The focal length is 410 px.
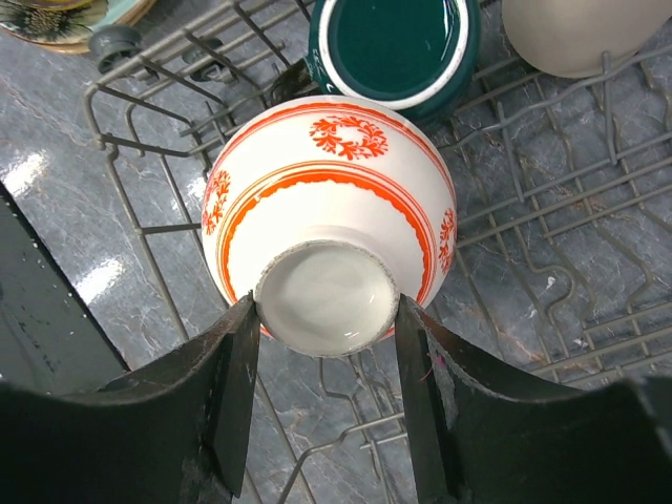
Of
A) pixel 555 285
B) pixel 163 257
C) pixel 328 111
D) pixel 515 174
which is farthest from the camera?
pixel 163 257

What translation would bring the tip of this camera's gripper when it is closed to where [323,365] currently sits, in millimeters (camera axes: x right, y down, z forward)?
(-6, 67, 170)

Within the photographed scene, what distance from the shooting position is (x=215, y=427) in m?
0.091

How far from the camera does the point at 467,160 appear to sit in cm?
27.7

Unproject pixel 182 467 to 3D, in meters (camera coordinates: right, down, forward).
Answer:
(-0.027, 0.038, 0.071)

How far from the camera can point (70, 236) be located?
350mm

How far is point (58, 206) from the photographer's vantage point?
34.9 cm

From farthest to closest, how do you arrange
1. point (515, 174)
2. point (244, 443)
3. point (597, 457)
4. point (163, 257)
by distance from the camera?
point (163, 257) → point (515, 174) → point (244, 443) → point (597, 457)

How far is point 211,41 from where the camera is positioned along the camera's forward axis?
0.871 feet

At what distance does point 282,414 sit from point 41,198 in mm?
277

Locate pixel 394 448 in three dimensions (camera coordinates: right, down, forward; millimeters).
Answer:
(46, 151, 315)

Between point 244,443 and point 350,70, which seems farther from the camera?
point 350,70

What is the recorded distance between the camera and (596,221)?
26.2cm

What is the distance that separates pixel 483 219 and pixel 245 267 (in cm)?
19.2

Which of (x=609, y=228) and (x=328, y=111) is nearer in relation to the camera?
(x=328, y=111)

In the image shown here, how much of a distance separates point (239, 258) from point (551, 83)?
0.236m

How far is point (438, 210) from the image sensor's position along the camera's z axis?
0.153 meters

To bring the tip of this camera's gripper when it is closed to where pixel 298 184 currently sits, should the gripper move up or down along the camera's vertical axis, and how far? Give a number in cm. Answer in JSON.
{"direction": "up", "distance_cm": 4.3}

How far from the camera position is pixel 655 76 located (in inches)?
9.85

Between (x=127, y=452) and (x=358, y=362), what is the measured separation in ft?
0.875

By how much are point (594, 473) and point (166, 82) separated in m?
0.279

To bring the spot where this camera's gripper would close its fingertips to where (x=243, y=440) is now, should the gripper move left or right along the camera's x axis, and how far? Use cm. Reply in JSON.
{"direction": "left", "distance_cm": 2.4}

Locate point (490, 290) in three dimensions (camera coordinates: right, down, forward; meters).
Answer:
(0.109, 0.026, 0.286)

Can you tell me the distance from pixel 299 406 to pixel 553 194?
0.244 meters

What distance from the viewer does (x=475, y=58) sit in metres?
0.188

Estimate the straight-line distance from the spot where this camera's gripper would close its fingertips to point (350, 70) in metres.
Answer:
0.117
